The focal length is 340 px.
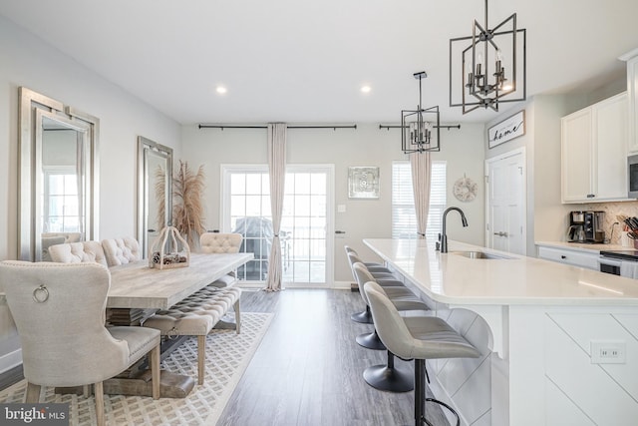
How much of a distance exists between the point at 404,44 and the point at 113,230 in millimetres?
3677

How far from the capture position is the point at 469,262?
2186 mm

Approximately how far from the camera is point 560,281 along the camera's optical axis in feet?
5.26

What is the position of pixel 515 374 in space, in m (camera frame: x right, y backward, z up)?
(0.79, -1.37, -0.65)

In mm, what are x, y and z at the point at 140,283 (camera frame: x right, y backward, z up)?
(-1182, -2254, -467)

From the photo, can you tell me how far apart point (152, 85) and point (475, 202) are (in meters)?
5.02

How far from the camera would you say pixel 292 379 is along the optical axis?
2.53 m

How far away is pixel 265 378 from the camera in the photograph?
8.33 ft

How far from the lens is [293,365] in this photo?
9.04 feet

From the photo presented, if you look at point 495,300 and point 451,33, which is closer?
point 495,300

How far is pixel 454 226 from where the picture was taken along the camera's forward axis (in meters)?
5.67

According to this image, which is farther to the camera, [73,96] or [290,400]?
[73,96]

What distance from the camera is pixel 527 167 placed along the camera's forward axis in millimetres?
4414

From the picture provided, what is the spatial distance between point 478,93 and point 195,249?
16.5 feet

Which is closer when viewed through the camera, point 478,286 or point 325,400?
point 478,286

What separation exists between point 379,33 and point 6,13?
287 centimetres

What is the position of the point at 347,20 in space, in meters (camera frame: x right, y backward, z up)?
(0.22, -2.67, 1.50)

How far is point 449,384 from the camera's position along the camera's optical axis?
2.08 m

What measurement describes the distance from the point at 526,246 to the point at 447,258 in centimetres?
268

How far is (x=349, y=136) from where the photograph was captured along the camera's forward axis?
18.6ft

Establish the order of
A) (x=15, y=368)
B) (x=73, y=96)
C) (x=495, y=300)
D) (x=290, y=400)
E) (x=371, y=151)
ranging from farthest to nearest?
1. (x=371, y=151)
2. (x=73, y=96)
3. (x=15, y=368)
4. (x=290, y=400)
5. (x=495, y=300)

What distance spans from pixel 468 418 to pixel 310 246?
4.09 m

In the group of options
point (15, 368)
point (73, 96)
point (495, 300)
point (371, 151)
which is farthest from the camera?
point (371, 151)
